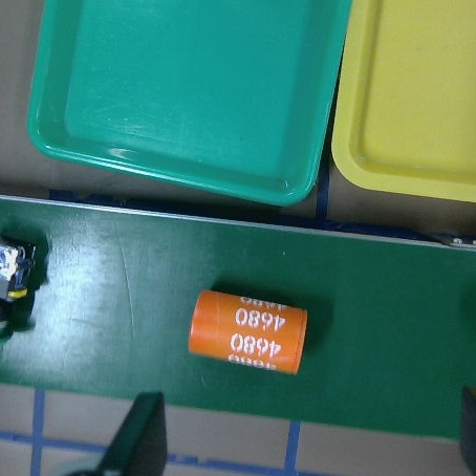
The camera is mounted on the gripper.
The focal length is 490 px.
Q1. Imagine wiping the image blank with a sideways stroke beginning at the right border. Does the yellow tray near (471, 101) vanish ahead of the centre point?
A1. yes

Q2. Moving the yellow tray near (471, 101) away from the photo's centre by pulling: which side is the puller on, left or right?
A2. right

